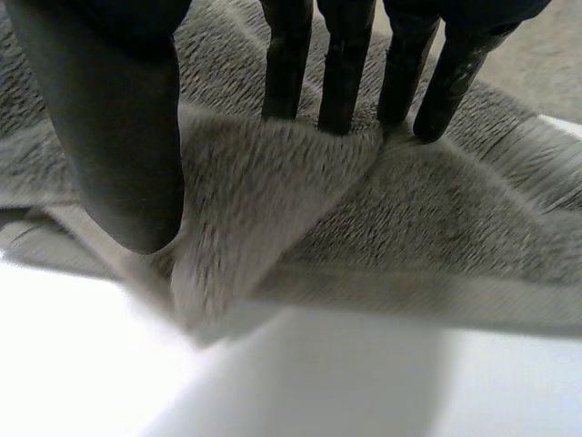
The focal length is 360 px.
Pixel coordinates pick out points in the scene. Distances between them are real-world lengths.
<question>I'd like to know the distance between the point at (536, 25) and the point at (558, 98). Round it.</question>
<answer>12 cm.</answer>
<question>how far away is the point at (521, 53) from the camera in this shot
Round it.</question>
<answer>56 cm.</answer>
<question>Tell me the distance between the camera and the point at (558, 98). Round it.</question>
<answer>55 cm.</answer>
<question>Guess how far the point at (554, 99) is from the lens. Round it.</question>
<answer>55 cm.</answer>
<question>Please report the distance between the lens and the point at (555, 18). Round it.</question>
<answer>52 cm.</answer>
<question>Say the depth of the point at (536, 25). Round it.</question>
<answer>54 cm.</answer>
